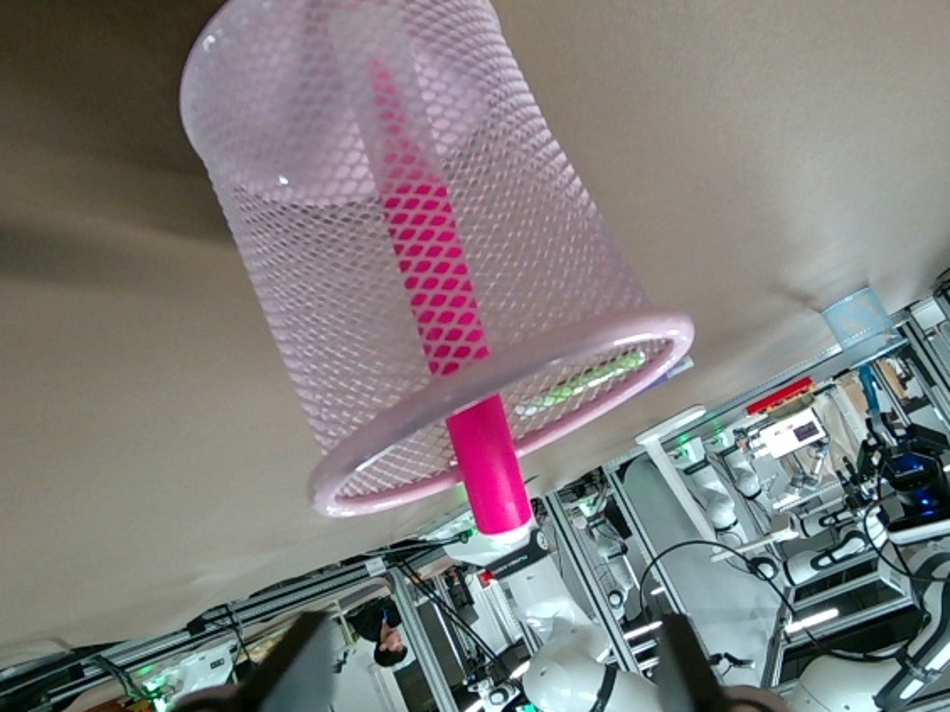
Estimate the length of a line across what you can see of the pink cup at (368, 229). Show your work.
Physical size ≈ 6.7 cm
Edges: (248, 270), (569, 162)
Size in pixels = √((569 - 248)² + (270 - 162)²) = 339 px
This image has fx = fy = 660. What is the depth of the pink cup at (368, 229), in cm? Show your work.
Distance = focal length · physical size / size in pixels = 660 · 6.7 / 339 = 13.0 cm
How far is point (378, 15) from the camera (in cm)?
12.4
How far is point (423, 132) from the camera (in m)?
0.120
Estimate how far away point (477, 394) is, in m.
0.105
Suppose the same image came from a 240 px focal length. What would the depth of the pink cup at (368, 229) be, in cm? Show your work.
Distance = focal length · physical size / size in pixels = 240 · 6.7 / 339 = 4.7 cm
